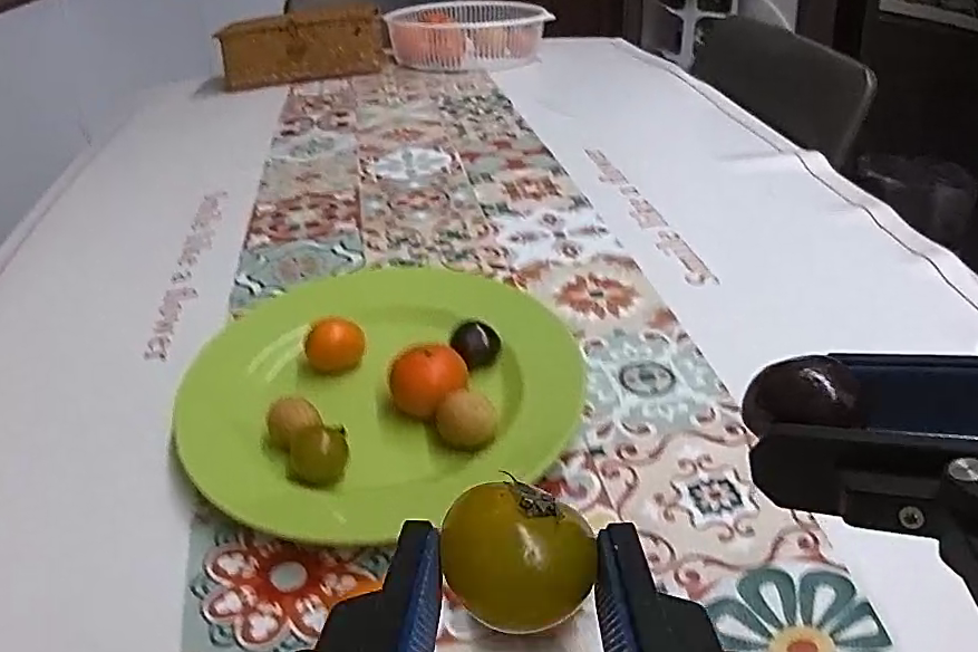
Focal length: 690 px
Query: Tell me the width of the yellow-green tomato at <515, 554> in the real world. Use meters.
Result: Approximately 0.029 m.
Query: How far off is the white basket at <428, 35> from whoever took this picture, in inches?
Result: Approximately 36.2 in.
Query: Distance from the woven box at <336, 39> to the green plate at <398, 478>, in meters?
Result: Approximately 0.846 m.
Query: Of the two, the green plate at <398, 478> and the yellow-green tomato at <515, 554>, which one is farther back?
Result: The green plate.
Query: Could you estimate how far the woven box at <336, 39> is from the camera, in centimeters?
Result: Approximately 92.7 cm.
